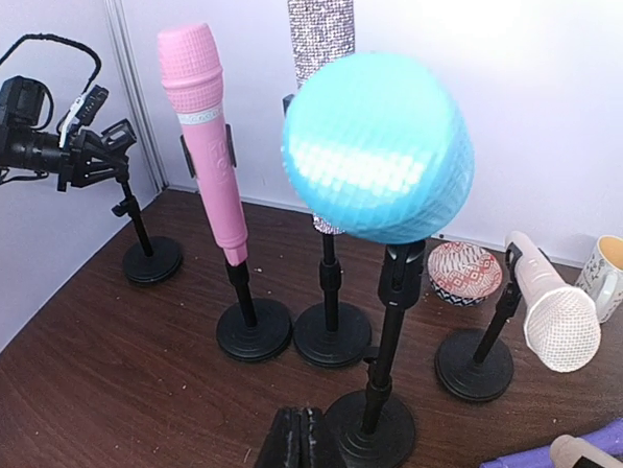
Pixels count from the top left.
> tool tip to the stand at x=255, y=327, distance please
39.8 centimetres from the fingertips.
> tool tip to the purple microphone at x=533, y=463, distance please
37.6 centimetres from the fingertips.
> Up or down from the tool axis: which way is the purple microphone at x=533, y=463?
It's down.
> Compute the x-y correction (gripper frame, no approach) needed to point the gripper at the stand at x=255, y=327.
It's 5.7 centimetres left and 22.7 centimetres down.
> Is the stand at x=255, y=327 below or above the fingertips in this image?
In the image, the stand at x=255, y=327 is above the fingertips.
